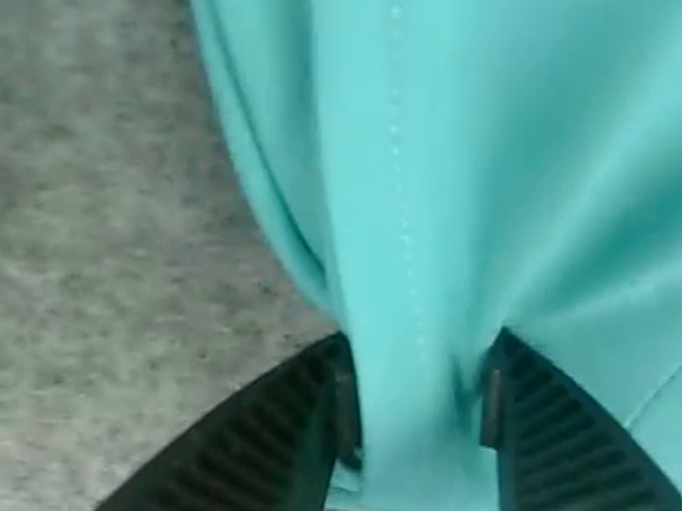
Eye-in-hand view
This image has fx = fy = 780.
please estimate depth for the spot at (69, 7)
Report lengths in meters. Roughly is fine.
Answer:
About 0.10m
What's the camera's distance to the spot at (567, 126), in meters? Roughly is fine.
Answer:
About 0.11m
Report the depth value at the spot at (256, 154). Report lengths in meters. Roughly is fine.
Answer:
About 0.11m
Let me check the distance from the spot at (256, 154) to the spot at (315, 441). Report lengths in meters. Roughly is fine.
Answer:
About 0.04m
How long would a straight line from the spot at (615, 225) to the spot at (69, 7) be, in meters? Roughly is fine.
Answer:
About 0.08m
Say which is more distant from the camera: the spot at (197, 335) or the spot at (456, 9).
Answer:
The spot at (197, 335)
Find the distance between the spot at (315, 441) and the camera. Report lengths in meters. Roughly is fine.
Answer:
About 0.11m
